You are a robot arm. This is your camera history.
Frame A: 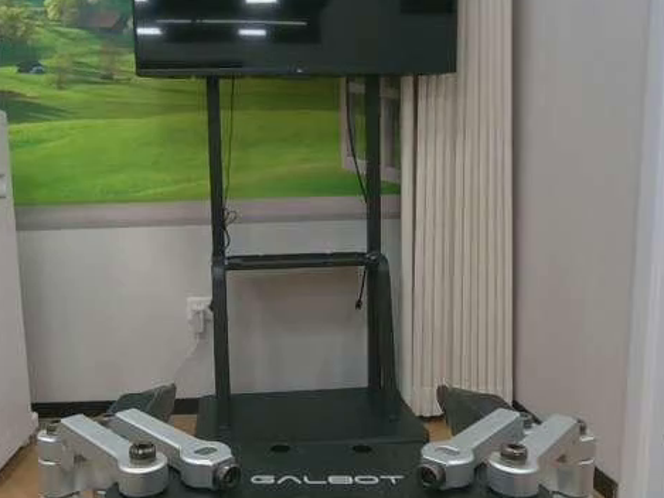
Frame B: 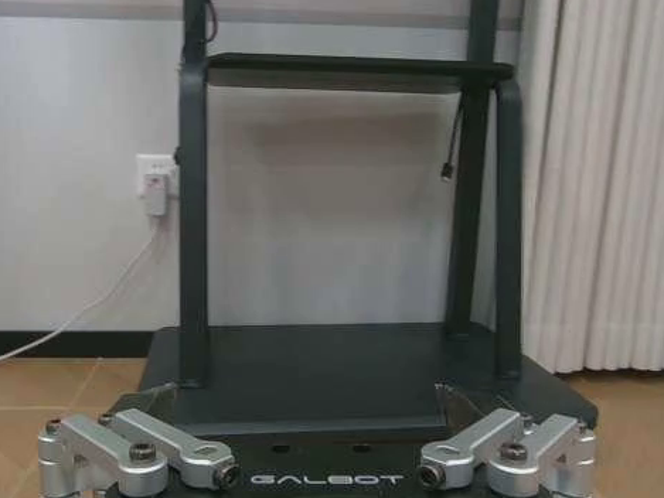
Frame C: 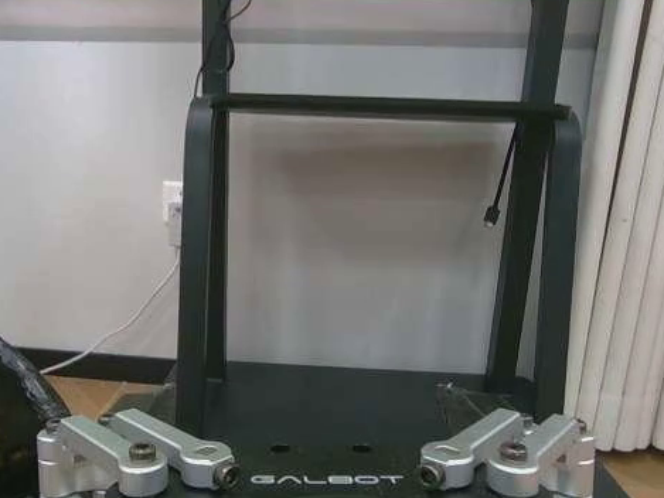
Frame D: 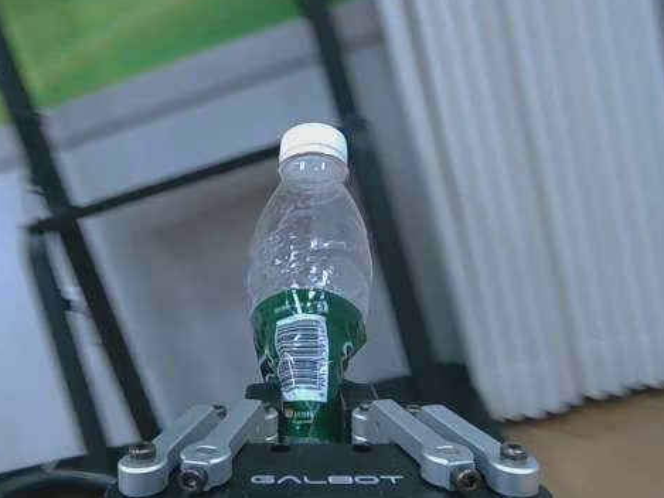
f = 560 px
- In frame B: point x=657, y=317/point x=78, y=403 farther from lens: Point x=657, y=317.
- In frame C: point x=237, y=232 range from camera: 3.5 ft.
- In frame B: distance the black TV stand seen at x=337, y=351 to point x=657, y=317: 2.1 ft.
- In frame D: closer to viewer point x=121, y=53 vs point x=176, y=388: Point x=121, y=53.
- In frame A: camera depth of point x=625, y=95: 4.6 ft.
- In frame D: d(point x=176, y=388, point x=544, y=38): 3.0 ft.
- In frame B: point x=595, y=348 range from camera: 3.8 ft.
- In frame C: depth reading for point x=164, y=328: 3.7 ft.
